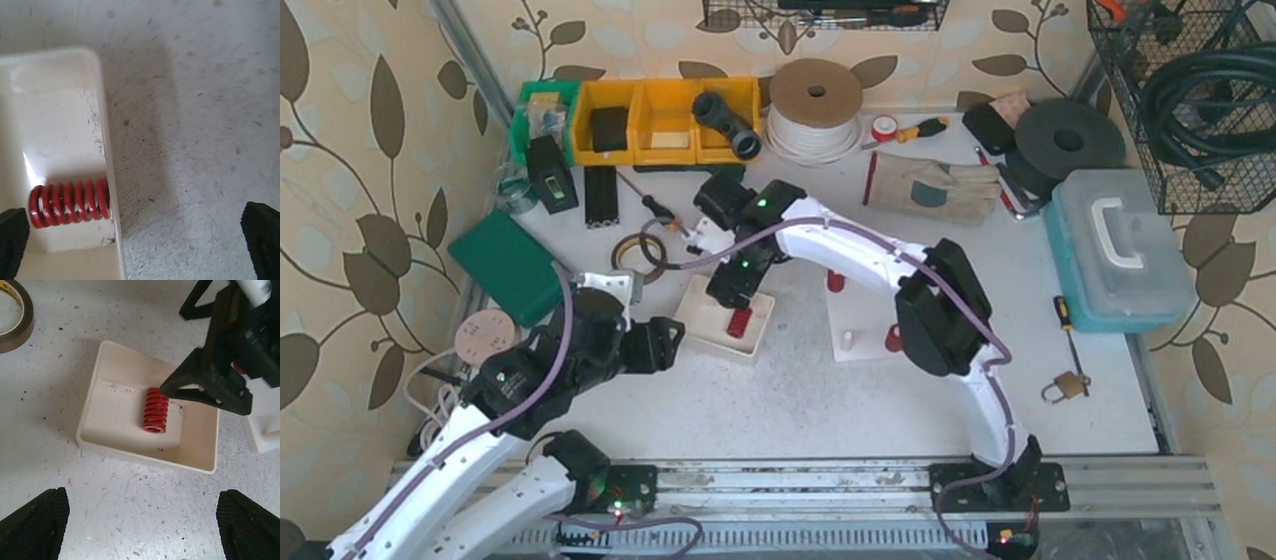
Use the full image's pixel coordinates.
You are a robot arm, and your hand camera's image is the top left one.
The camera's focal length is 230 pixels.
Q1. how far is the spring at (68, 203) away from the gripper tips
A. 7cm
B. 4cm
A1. A

